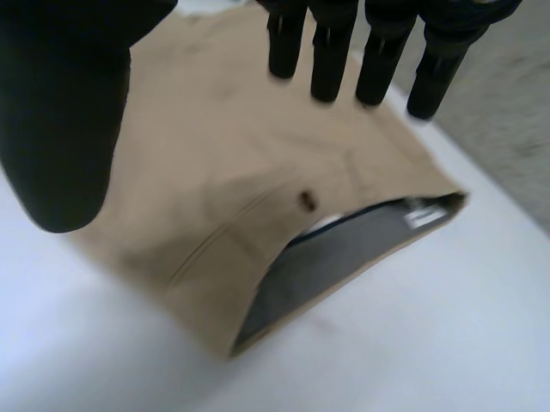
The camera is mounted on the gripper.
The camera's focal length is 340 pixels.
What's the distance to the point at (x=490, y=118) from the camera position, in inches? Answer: Roughly 21.7 inches.
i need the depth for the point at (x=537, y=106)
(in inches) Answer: Roughly 19.8 inches.
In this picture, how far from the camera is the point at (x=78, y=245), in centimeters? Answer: Roughly 26.3 centimeters.
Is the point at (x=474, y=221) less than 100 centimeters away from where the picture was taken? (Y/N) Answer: Y.
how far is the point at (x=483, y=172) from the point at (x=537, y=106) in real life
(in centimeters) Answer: Roughly 12.5 centimeters.
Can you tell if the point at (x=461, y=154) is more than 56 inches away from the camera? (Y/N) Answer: N.
